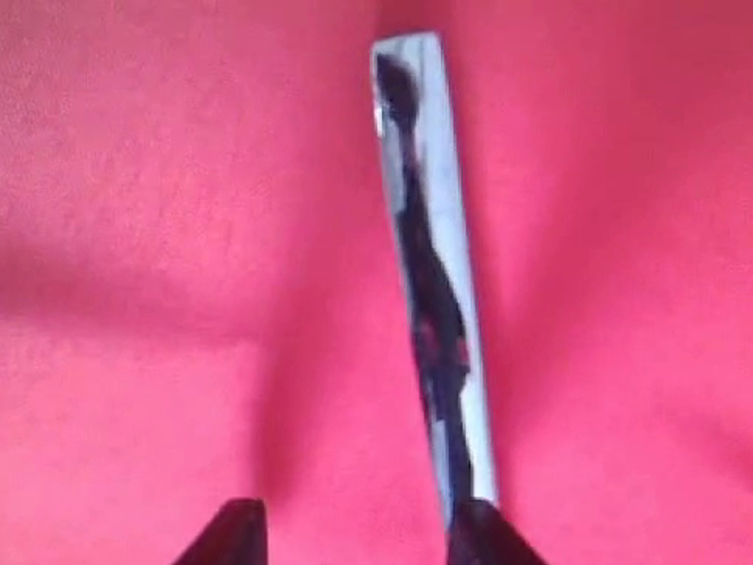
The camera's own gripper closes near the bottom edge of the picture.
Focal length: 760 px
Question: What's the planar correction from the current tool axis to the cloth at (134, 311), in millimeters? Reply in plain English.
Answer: To line the gripper up with the cloth at (134, 311) in its own frame, it should move 35mm to the left and 37mm up.

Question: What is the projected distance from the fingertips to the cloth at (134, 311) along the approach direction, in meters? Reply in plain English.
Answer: In the pointing direction, the distance still to close between the jaws and the cloth at (134, 311) is 0.010m.

